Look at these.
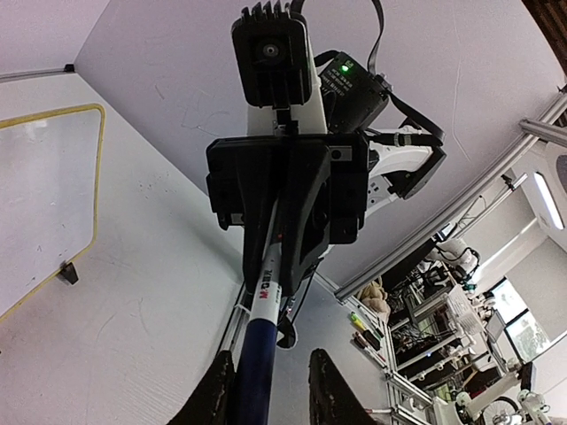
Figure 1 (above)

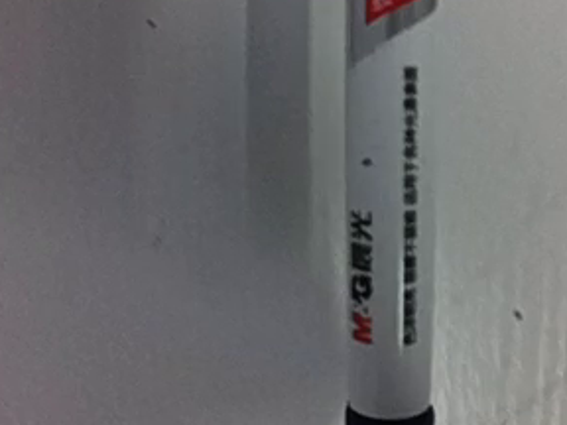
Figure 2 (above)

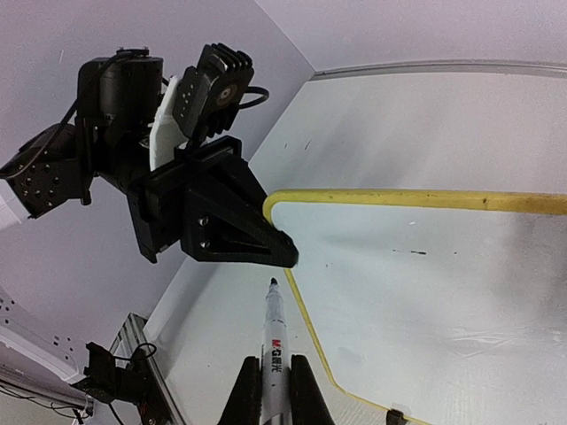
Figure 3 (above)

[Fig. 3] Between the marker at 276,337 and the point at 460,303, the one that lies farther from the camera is the point at 460,303.
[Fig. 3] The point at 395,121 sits 44.4 cm from the camera.
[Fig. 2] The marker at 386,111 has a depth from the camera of 6.8 cm.
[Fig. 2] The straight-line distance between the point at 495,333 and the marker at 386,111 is 7.7 cm.
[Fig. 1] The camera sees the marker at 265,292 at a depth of 10.8 cm.
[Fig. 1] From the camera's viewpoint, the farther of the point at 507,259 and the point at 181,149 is the point at 507,259.
